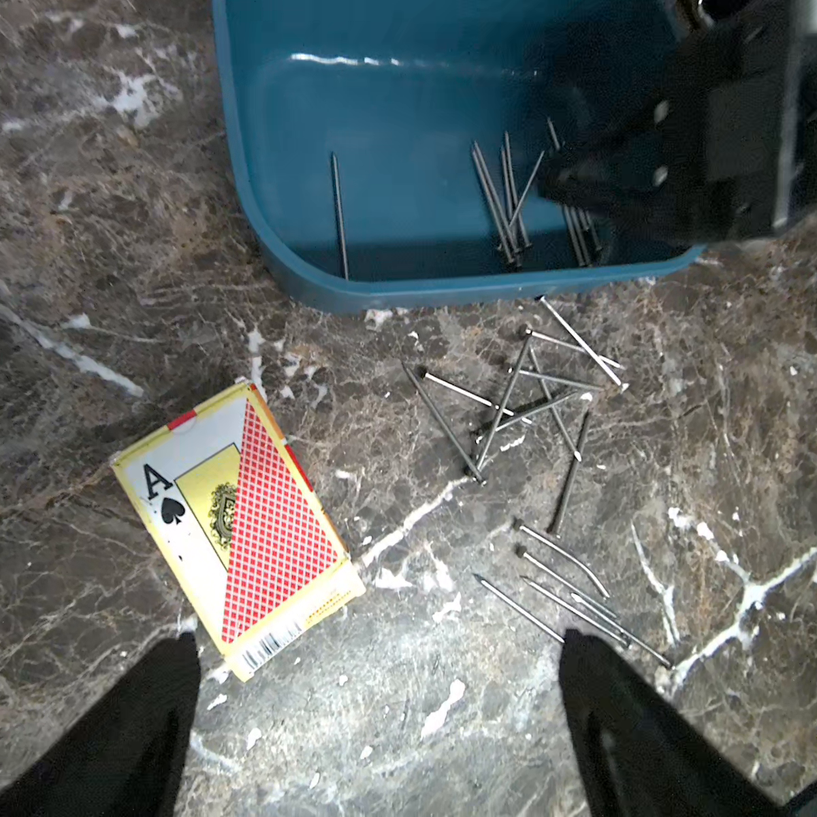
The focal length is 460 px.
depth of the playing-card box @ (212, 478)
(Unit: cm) 20.1 centimetres.
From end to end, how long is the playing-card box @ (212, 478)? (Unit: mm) 104 millimetres.
